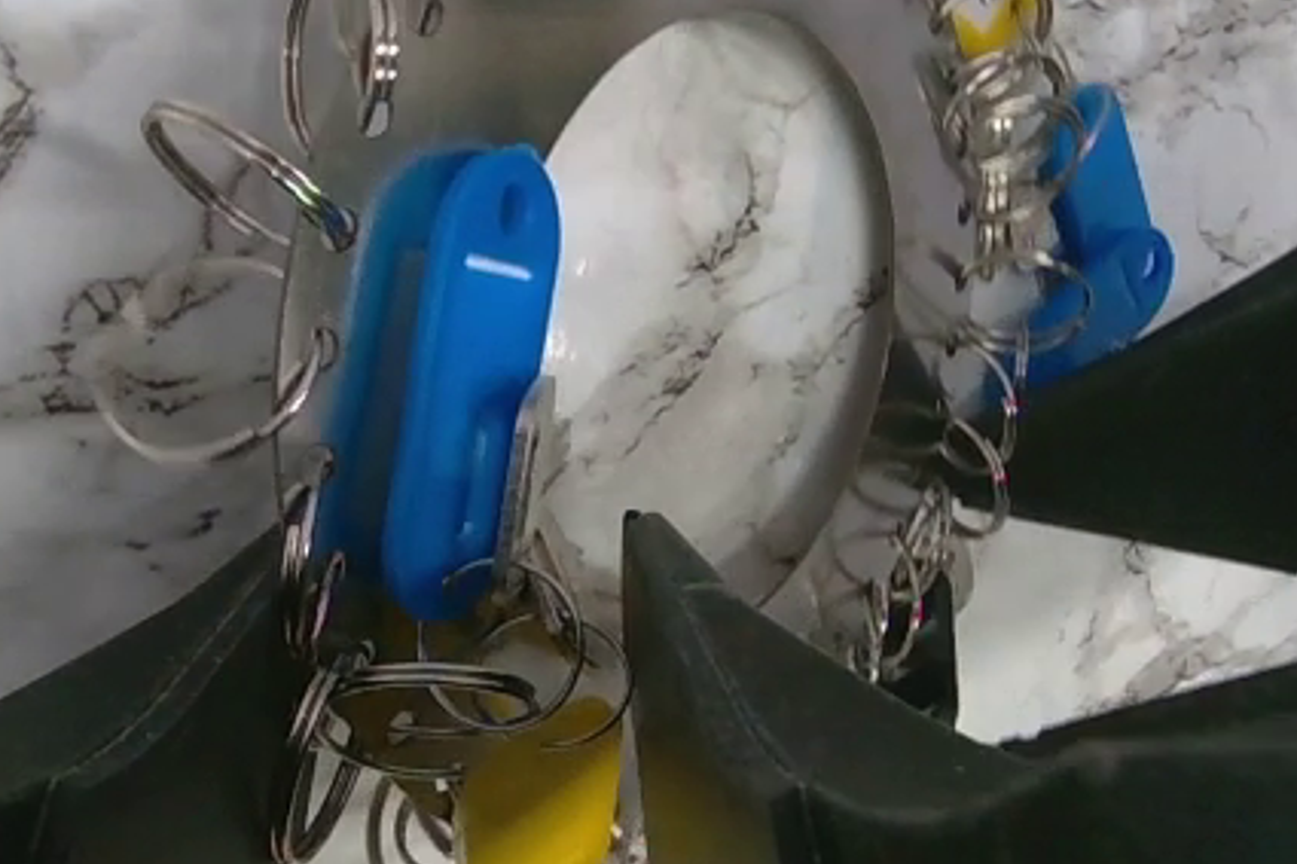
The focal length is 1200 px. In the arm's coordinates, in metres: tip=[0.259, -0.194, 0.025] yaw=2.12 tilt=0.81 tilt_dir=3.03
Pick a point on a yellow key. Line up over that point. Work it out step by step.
Yellow key: pixel (532, 850)
Going straight down, the gripper lands at: (472, 540)
Error right in the image ≈ -0.001 m
Error up in the image ≈ -0.036 m
Image right, in the arm's axes = (cos(yaw), sin(yaw)) = (cos(2.12), sin(2.12)) = (-0.522, 0.853)
Image up, in the arm's axes = (-sin(yaw), cos(yaw)) = (-0.853, -0.522)
Move = error right × image right + error up × image up = -0.001 × (-0.522, 0.853) + (-0.036) × (-0.853, -0.522) = (0.031, 0.018) m
New position = tip + move = (0.259, -0.194) + (0.031, 0.018) = (0.290, -0.176) m
Length of the move = √(0.031² + 0.018²) = 0.036 m
Lined up before moving (within 0.02 m)? 0.036 ≥ 0.02, so no
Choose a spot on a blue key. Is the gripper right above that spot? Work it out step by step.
Blue key: pixel (440, 361)
Going straight down, the gripper lands at: (472, 540)
Error right in the image ≈ -0.012 m
Error up in the image ≈ 0.027 m
Image right, in the arm's axes = (cos(yaw), sin(yaw)) = (cos(2.12), sin(2.12)) = (-0.522, 0.853)
Image up, in the arm's axes = (-sin(yaw), cos(yaw)) = (-0.853, -0.522)
Move = error right × image right + error up × image up = -0.012 × (-0.522, 0.853) + 0.027 × (-0.853, -0.522) = (-0.017, -0.024) m
New position = tip + move = (0.259, -0.194) + (-0.017, -0.024) = (0.242, -0.218) m
Length of the move = √((-0.017)² + (-0.024)²) = 0.029 m
Lined up (within 0.02 m)? 0.029 ≥ 0.02, so no
